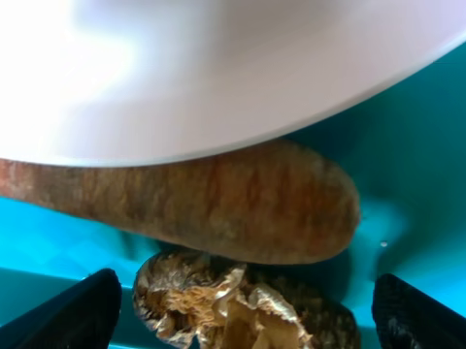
Where do I need to move, side to side and up and down, to be pointing at the white plate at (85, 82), in inches? 1.3 in left, 2.4 in up
To point the jaws dead-on at the teal tray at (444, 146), how much should they move horizontally and vertically in the end effector's frame, in inches? 1.9 in right, 1.8 in up
